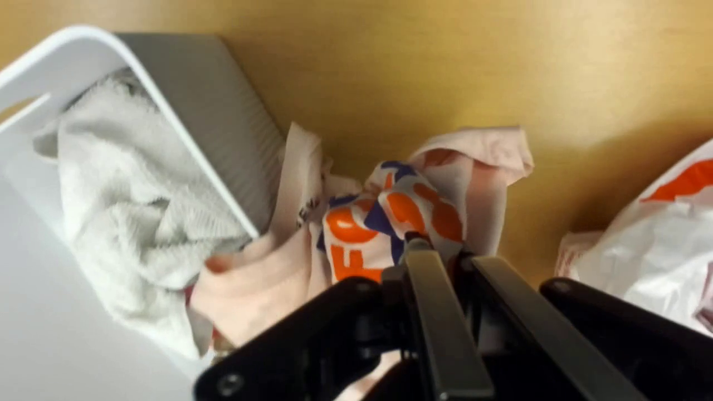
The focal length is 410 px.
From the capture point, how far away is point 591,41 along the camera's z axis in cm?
33.3

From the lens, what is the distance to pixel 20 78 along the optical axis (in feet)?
0.733

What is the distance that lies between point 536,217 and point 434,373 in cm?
36.7

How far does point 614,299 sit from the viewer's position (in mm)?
117

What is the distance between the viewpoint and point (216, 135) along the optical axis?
0.249m

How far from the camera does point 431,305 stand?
0.340ft

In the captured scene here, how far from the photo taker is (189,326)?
376 millimetres

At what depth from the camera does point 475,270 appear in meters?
0.133

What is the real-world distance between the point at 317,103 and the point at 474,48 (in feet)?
0.468

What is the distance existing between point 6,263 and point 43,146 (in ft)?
0.401

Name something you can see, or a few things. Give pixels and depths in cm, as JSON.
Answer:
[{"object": "bag", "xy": [640, 257], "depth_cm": 29.9}]

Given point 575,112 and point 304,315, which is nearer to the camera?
point 304,315

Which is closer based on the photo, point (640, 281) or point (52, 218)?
point (640, 281)

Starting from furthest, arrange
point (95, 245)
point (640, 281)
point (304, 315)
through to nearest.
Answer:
point (95, 245) > point (640, 281) > point (304, 315)

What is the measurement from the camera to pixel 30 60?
21.1 centimetres

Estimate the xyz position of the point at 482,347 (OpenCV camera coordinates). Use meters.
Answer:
(0.038, 0.045, 0.126)

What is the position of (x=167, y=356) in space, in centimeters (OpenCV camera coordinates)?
(-23.3, 18.9, 50.0)

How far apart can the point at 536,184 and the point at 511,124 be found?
66 millimetres
